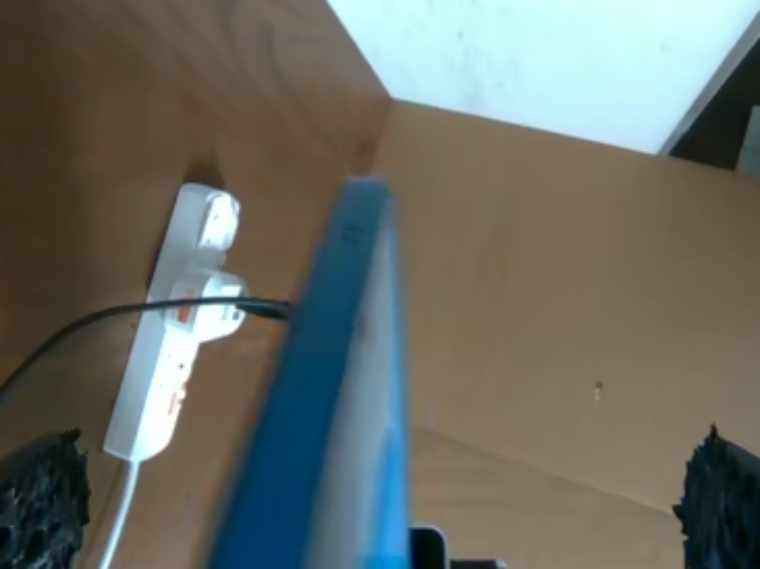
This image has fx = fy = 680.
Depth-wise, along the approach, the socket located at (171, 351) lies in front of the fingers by 13 inches.
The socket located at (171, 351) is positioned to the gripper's left.
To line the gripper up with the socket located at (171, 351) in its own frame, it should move 6 inches to the left and 9 inches down.
